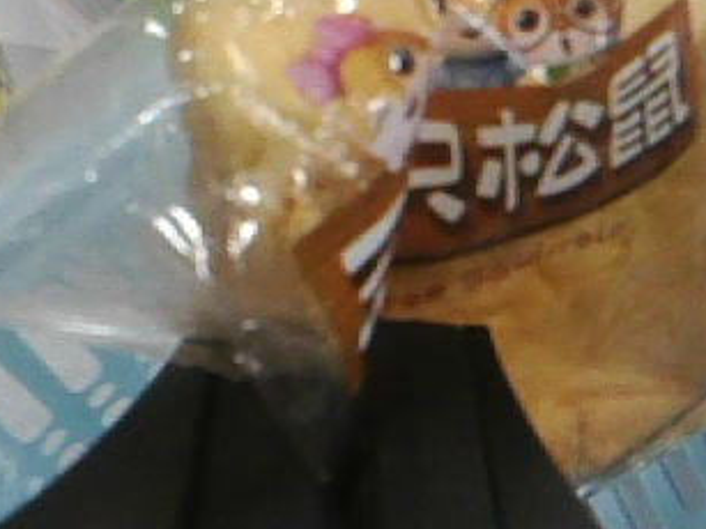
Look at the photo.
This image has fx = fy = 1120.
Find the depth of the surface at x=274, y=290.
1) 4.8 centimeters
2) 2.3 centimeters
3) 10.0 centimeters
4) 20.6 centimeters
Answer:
3) 10.0 centimeters
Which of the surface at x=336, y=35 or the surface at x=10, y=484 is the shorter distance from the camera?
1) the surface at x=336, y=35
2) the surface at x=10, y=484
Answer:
1) the surface at x=336, y=35
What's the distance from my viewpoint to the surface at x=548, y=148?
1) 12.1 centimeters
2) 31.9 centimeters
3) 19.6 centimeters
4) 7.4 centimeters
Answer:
1) 12.1 centimeters
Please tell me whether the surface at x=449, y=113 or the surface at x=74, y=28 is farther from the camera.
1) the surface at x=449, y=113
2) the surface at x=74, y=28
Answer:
2) the surface at x=74, y=28
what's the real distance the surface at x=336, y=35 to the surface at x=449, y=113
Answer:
1.6 centimeters.
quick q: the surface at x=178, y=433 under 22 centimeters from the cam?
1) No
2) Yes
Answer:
2) Yes
